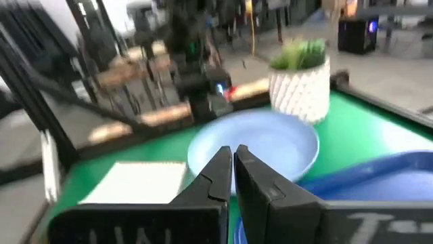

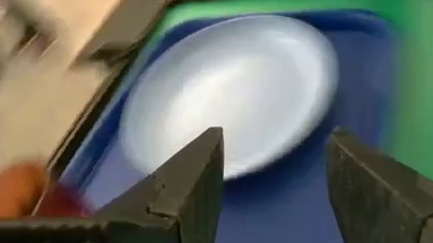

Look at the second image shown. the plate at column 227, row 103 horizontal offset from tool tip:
0.03m left.
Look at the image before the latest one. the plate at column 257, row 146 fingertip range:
0.36m.
